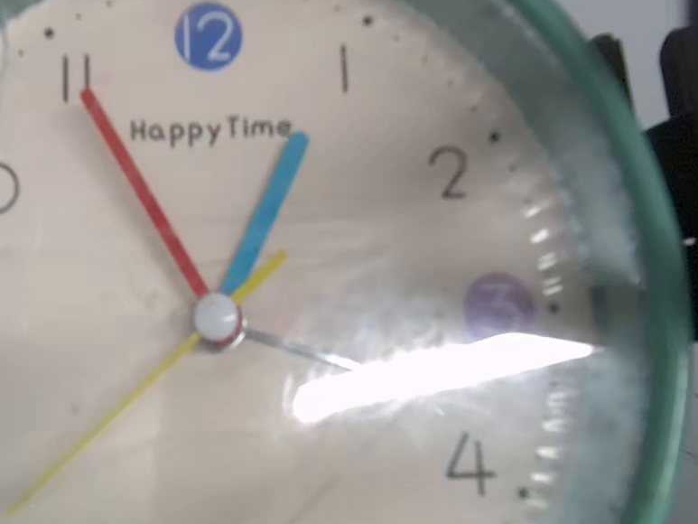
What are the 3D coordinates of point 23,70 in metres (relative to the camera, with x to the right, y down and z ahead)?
(-0.054, -0.030, 0.096)

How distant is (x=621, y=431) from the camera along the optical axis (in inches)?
3.63

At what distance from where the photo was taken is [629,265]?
0.098 meters

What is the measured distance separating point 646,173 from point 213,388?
0.219 feet

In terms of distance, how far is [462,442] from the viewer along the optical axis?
0.299 feet

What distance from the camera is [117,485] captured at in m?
0.080

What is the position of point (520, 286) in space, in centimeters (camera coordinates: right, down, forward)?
(2.5, 0.4, 9.9)

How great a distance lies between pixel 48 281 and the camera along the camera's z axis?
88 millimetres

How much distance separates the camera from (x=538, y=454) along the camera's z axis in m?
0.092

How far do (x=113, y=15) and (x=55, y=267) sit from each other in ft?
0.134

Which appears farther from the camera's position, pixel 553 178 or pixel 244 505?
pixel 553 178

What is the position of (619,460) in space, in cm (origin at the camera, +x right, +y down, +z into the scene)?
(3.6, 2.6, 9.1)

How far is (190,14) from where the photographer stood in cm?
10.2

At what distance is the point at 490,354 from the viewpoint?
0.314 ft

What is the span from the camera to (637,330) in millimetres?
96

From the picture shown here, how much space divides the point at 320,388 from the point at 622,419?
4.2 centimetres

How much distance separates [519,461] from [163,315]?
0.056 meters

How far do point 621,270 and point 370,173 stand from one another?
0.126 feet
